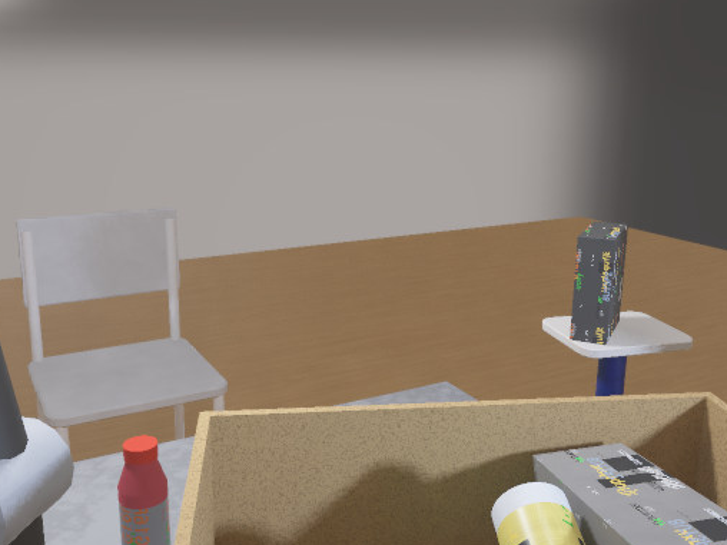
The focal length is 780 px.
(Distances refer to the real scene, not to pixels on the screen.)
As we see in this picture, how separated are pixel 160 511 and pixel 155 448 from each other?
0.06 metres

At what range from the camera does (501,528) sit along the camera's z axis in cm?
46.3

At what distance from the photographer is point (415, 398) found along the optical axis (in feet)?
3.64

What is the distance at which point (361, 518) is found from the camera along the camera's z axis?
1.890 feet

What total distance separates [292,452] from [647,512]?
23.8 centimetres

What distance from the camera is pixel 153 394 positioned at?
6.276 ft

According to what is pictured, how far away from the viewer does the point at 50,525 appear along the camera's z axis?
79.4 centimetres

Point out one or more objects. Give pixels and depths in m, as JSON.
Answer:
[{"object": "bottle", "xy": [143, 514], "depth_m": 0.689}, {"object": "box", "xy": [660, 531], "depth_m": 0.424}]

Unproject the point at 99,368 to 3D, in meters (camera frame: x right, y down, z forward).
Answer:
(-0.702, 0.256, 2.069)

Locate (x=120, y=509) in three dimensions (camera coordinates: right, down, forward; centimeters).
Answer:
(-21.6, 21.2, 69.5)

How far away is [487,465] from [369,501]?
9.0cm

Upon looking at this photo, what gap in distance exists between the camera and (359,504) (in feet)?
1.88

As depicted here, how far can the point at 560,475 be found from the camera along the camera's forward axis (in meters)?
0.52

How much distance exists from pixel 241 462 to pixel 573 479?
227 millimetres

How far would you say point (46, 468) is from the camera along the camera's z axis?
1.759 feet
